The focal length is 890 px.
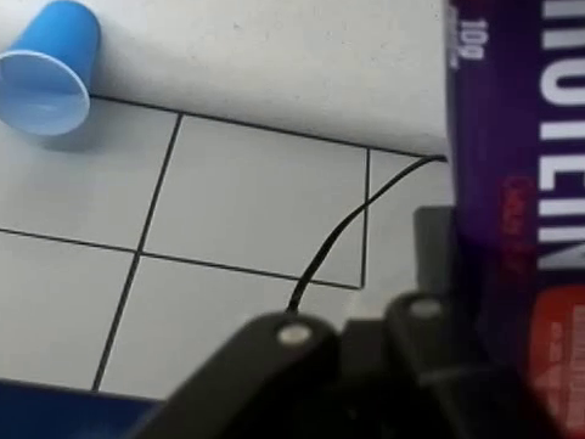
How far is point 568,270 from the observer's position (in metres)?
0.140

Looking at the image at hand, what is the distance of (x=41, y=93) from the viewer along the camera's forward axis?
32.48 inches

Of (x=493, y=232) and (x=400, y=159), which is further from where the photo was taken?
(x=400, y=159)

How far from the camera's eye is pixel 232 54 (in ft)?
2.918

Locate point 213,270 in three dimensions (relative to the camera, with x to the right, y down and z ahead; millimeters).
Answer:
(-68, 44, 797)

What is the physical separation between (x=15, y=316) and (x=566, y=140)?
0.661 metres

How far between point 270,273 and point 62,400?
509 millimetres

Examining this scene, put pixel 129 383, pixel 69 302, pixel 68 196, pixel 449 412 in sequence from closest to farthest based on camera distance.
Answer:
pixel 449 412, pixel 129 383, pixel 69 302, pixel 68 196

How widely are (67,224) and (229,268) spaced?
0.147 metres

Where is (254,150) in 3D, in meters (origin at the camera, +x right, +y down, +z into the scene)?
(-0.038, -0.072, 0.922)

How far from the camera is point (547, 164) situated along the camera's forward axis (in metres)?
0.132

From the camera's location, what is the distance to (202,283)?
786 mm

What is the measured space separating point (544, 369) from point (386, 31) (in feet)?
2.415

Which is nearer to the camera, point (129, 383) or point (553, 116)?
point (553, 116)

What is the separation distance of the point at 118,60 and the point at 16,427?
66.3 cm

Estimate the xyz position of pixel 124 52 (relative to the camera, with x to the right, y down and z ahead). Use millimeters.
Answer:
(-166, -167, 900)

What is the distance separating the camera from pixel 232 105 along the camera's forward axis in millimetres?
933

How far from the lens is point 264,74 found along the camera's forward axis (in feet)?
2.959

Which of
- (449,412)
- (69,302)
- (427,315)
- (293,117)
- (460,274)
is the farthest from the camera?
(293,117)

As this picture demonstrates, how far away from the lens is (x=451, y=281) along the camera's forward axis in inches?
5.50

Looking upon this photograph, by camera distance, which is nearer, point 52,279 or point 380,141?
point 52,279

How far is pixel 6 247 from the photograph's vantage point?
782 millimetres

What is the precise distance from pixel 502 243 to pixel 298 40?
0.753 metres
